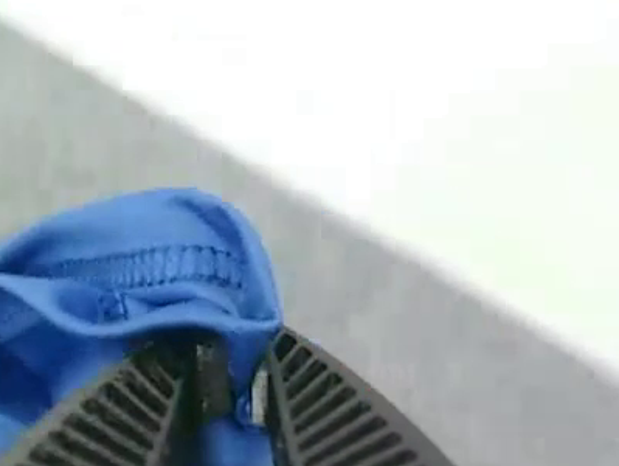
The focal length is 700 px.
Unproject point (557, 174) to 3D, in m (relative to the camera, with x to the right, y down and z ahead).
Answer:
(0.171, -0.041, 0.500)

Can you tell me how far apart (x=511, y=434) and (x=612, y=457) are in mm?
83

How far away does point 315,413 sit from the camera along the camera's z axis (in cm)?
10.6

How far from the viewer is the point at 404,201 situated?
21.86 inches

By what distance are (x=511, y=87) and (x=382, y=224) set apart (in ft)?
0.508

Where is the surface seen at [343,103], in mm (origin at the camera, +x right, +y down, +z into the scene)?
(25, -96, 520)

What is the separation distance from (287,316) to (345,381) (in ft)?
1.285

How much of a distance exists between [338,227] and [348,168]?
0.169 feet

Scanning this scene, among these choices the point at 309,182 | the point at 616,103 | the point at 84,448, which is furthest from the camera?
the point at 309,182

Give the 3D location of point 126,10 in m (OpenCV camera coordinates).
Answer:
(-0.141, -0.171, 0.530)

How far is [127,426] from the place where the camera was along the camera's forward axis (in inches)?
3.92

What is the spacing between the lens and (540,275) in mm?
556

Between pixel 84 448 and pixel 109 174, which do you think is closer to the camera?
pixel 84 448

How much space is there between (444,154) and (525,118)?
6.2 cm

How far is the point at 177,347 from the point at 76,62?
1.663 ft

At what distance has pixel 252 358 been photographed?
0.125 meters

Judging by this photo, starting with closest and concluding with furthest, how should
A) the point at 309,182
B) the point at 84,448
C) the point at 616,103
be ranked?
1. the point at 84,448
2. the point at 616,103
3. the point at 309,182

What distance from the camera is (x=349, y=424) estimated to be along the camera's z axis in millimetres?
103

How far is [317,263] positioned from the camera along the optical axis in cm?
54.3

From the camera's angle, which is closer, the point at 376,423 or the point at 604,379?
the point at 376,423

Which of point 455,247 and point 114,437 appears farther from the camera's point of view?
point 455,247

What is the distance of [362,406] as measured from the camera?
106mm

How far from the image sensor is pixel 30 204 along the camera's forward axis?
475mm
